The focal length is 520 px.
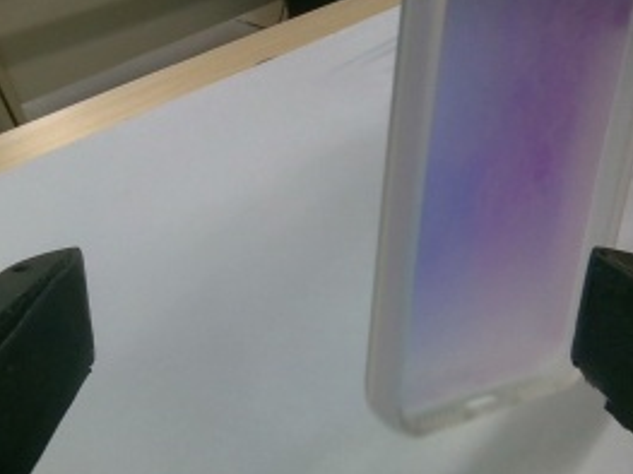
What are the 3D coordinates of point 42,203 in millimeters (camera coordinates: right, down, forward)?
(-162, -20, 296)

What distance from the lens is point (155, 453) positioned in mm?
183

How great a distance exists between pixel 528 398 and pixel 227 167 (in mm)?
202

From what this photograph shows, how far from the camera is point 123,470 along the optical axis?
0.179m

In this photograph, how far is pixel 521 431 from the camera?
0.608 ft

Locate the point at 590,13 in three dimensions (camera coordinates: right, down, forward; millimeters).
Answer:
(62, -51, 123)

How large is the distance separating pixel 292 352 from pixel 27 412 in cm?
14.7

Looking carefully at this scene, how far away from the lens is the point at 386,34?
0.444 metres

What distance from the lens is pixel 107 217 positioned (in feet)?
0.929

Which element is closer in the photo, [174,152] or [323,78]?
[174,152]

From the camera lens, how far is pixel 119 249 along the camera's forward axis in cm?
26.4

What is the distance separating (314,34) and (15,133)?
0.939 feet

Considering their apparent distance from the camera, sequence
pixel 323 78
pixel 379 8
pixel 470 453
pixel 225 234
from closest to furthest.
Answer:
pixel 470 453, pixel 225 234, pixel 323 78, pixel 379 8

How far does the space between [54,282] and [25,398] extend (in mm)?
18

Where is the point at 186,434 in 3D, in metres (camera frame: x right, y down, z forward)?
(-0.048, 0.072, 0.188)

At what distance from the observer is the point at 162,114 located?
36.4 cm

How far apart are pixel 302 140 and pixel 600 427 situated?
0.219 metres

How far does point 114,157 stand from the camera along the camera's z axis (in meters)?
0.328

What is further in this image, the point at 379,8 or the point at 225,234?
the point at 379,8

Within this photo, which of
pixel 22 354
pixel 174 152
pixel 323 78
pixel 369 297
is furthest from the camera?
pixel 323 78

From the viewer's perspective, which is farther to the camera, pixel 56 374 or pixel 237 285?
pixel 237 285

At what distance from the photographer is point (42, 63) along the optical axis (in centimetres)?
132.5

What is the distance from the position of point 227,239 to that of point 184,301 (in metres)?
0.044
